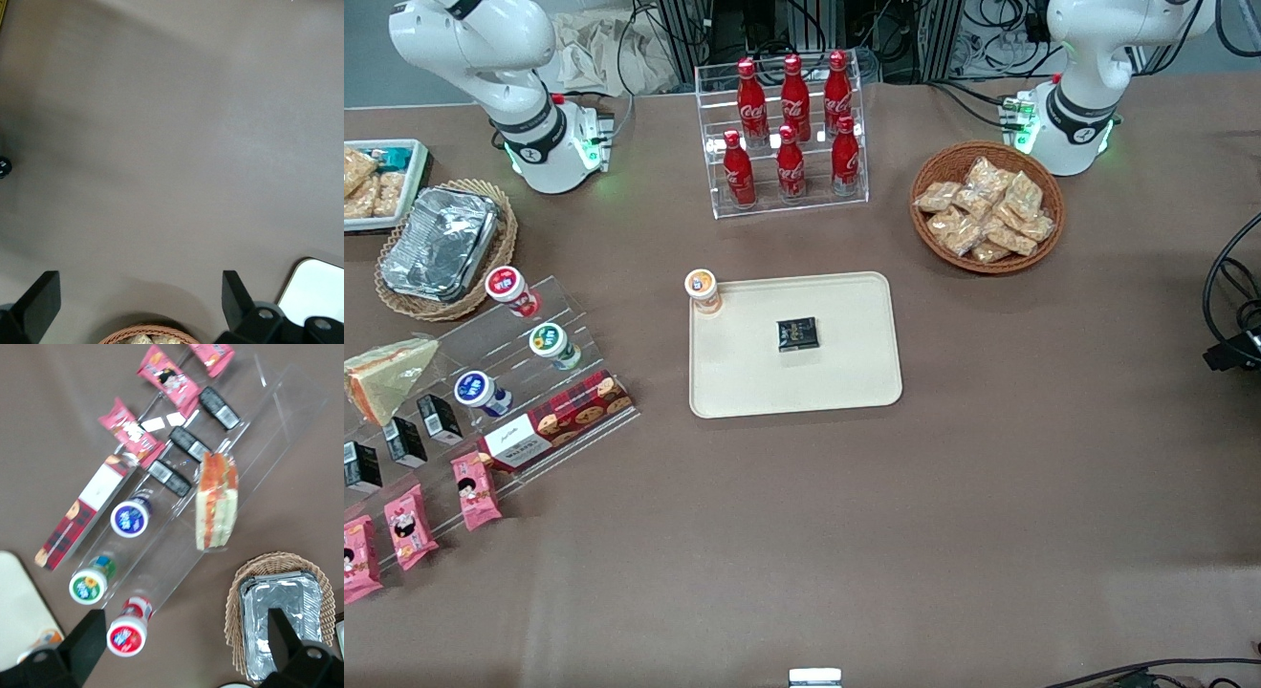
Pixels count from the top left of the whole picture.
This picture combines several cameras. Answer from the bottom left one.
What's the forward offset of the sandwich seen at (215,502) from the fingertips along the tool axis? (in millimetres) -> 191
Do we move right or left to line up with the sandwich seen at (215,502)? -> right
